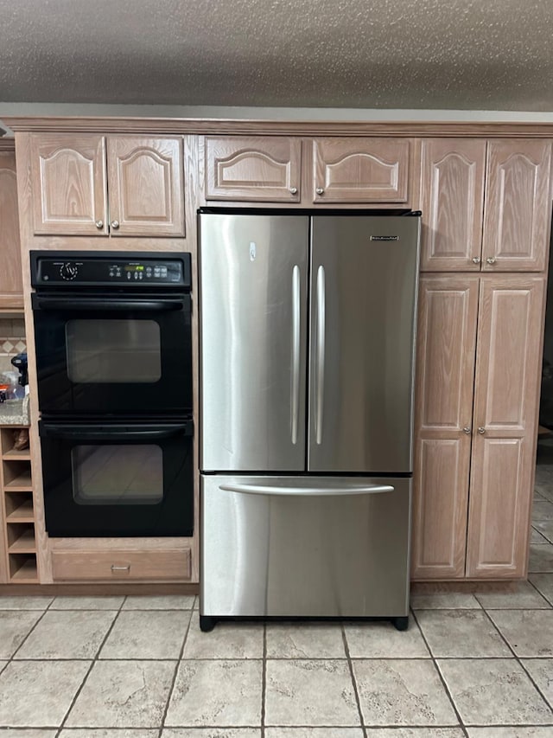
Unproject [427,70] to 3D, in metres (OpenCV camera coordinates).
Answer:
(0.72, -1.42, 2.42)

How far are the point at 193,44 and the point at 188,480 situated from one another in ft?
6.22

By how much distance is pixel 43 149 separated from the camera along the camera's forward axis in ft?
7.04

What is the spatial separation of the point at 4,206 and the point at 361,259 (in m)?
1.75

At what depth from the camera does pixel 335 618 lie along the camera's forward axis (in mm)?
2191

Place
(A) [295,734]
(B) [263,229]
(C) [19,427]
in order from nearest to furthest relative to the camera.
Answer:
(A) [295,734]
(B) [263,229]
(C) [19,427]

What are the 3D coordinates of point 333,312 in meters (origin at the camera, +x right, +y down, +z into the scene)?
(0.23, -0.23, 2.05)

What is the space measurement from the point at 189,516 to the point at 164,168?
1538mm

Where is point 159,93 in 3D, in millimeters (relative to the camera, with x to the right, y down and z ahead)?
(-620, -1454, 2686)

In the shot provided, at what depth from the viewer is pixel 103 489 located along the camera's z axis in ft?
7.57

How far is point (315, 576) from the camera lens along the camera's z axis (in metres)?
2.16

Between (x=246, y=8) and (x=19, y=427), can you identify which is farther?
(x=19, y=427)

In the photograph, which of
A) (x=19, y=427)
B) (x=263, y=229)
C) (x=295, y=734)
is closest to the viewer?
(x=295, y=734)

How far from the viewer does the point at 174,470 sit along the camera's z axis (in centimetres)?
228

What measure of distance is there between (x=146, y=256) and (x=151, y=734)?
176 centimetres

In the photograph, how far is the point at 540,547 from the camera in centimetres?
303

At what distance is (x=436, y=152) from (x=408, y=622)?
2.04 m

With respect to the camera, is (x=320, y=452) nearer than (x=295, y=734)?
No

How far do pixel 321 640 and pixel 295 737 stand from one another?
1.67ft

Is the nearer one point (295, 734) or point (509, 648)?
point (295, 734)

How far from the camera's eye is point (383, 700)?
1.80 metres

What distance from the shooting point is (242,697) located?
1.80m

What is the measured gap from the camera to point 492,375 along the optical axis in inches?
90.4
